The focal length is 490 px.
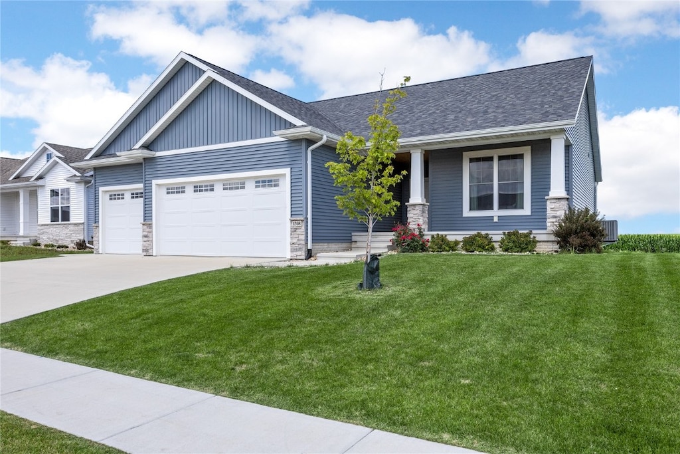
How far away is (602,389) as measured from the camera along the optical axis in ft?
13.7

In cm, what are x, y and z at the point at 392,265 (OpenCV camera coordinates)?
(115, 84, 1067)

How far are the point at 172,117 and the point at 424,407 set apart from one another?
15.8 meters

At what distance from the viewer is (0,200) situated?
32.2 meters

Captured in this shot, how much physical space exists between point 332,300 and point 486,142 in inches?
375

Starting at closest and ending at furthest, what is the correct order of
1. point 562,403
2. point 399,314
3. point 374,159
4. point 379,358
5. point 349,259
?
point 562,403 → point 379,358 → point 399,314 → point 374,159 → point 349,259

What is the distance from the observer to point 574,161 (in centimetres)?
1641

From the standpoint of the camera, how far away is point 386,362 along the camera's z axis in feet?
16.6

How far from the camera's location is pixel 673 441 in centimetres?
341

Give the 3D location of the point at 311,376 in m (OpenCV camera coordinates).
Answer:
(-0.29, 1.50, 4.92)

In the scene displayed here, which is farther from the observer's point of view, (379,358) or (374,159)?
(374,159)

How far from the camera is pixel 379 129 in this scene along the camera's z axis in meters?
8.39

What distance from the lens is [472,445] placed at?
348cm

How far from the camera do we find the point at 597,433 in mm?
3516

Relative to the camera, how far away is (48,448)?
366 cm

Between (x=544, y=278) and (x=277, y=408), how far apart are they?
574cm

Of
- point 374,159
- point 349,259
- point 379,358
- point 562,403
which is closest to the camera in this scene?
point 562,403

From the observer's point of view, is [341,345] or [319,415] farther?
[341,345]

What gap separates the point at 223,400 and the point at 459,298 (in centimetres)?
394

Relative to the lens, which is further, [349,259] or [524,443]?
[349,259]

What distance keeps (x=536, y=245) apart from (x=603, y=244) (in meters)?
4.95

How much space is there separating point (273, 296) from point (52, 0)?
34.9ft

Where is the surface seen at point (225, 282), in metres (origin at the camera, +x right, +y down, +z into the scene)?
(-2.35, 1.13, 10.02)
